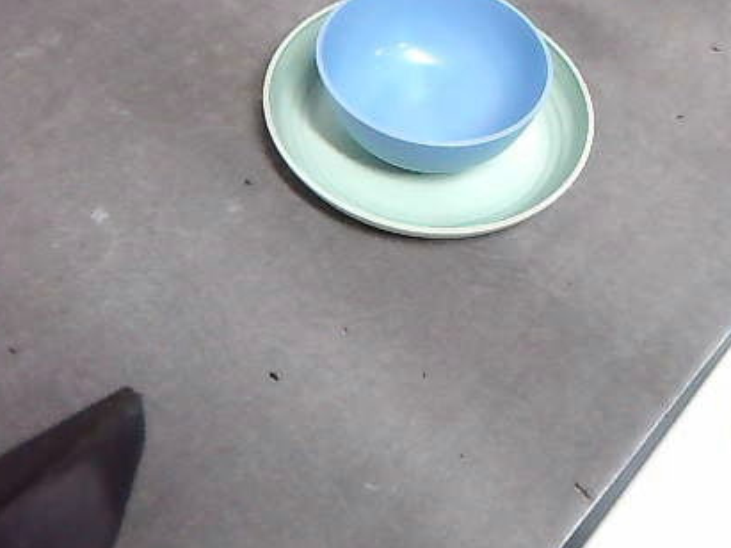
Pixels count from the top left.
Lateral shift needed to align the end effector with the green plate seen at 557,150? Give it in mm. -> That's 68 mm to the right.
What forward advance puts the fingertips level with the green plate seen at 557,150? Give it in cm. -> 37.6 cm or so.
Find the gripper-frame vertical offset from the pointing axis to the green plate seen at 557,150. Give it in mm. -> You'd move 67 mm down.
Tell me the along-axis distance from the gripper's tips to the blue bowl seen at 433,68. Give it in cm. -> That'd be 41.8 cm.
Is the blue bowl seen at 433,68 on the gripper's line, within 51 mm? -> yes
